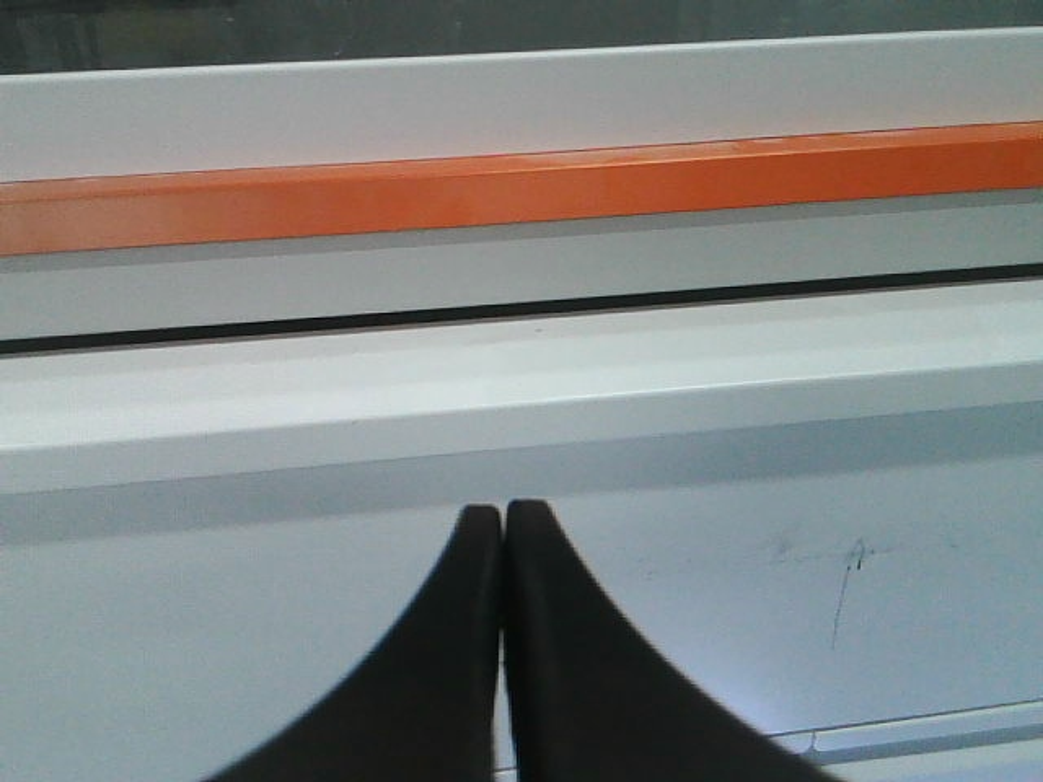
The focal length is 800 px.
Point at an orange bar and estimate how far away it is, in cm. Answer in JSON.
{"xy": [522, 188], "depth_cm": 30.0}
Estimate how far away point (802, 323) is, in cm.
33.2
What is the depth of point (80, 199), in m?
0.29
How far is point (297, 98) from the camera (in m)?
0.30
